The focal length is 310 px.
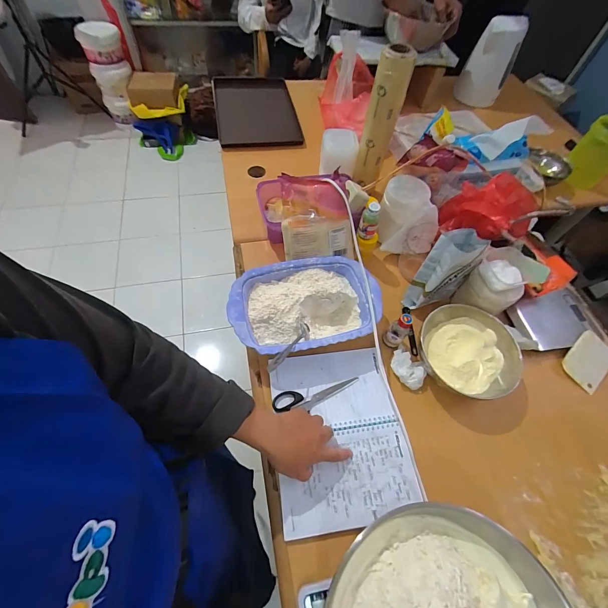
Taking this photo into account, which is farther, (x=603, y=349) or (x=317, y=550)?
(x=603, y=349)

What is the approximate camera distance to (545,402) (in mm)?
557

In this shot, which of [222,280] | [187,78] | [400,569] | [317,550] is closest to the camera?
[400,569]

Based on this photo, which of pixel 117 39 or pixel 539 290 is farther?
pixel 117 39

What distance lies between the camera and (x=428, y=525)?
1.216 feet

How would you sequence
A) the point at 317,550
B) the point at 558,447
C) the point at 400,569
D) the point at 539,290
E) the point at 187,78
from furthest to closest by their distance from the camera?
the point at 187,78 > the point at 539,290 > the point at 558,447 > the point at 317,550 > the point at 400,569

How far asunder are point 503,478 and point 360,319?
0.341 metres

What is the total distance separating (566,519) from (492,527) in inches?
8.80

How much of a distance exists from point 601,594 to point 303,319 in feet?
1.887

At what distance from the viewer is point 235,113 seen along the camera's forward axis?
1094mm

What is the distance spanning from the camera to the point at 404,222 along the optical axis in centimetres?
64.6

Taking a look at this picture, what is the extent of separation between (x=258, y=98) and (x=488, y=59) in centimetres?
78.4

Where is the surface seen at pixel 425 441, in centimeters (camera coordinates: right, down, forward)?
(20.6, 23.2, 51.8)

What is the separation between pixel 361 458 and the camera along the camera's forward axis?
0.485m

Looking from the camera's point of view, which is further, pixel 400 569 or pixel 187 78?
pixel 187 78

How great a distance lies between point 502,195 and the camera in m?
0.510

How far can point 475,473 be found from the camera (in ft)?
1.616

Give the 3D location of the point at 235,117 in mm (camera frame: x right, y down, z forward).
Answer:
(-249, -673, 1109)

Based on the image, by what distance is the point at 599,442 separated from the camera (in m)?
0.532

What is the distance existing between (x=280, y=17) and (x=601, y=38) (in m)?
1.662

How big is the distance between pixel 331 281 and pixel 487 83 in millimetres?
1032

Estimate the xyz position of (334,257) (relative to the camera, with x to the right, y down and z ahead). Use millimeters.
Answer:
(60, -93, 609)

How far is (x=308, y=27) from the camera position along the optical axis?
1.675 m
